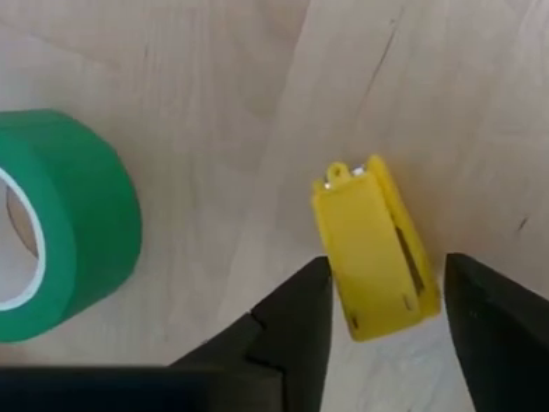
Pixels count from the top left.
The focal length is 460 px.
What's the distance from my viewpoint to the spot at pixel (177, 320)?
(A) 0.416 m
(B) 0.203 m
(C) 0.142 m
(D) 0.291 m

C

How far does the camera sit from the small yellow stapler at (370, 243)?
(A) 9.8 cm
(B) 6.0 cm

A

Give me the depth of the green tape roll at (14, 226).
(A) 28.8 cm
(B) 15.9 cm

B

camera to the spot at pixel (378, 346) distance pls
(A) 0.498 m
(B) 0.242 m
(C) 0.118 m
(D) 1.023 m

C

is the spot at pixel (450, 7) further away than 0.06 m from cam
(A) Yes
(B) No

A

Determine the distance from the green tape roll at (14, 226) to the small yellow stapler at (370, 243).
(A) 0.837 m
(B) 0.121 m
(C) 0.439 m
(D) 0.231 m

B

